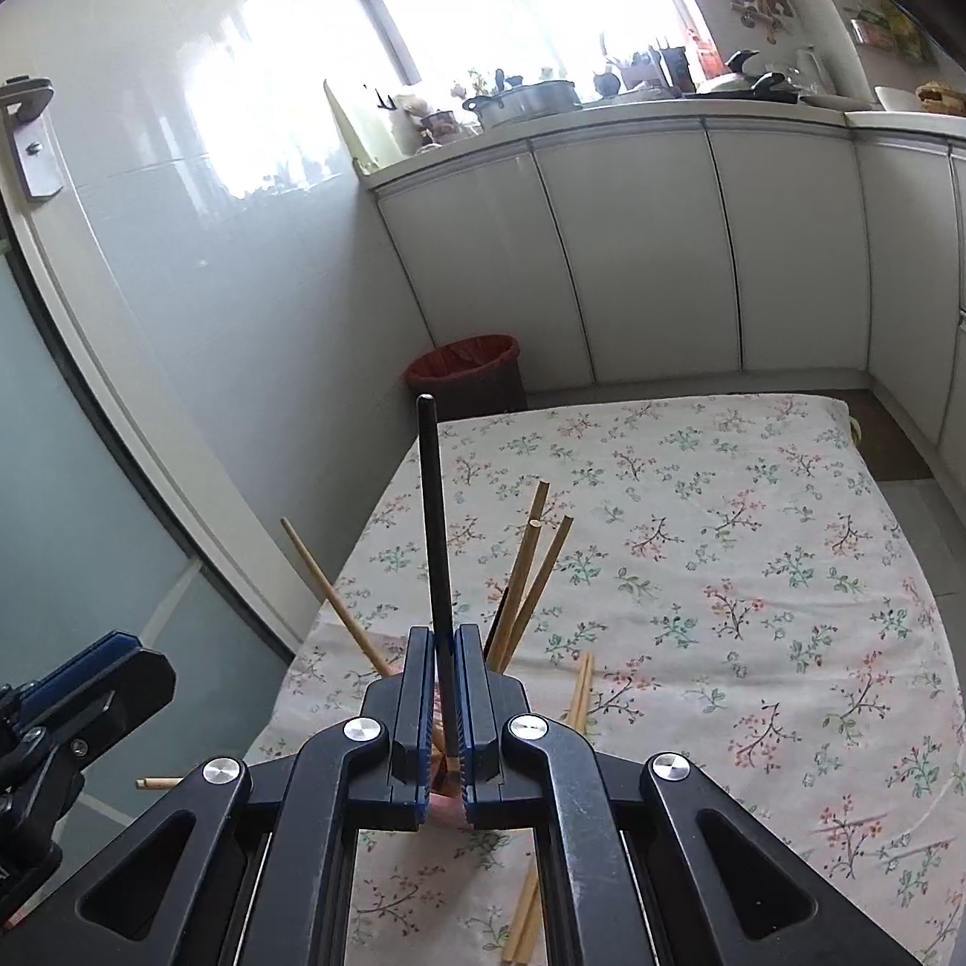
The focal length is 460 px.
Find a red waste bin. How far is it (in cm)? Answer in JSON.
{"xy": [474, 377], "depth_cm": 87.8}
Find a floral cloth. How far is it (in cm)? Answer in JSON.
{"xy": [738, 578], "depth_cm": 33.0}
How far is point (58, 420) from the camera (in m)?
0.268
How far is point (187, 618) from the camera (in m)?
0.376
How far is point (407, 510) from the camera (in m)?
0.555
